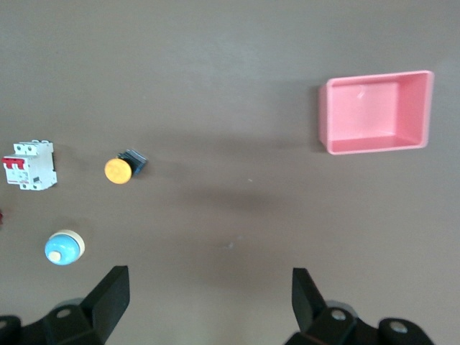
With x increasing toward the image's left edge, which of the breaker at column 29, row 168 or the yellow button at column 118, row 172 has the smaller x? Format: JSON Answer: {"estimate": "the yellow button"}
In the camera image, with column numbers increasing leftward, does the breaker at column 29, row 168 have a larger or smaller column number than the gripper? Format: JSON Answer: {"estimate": "larger"}
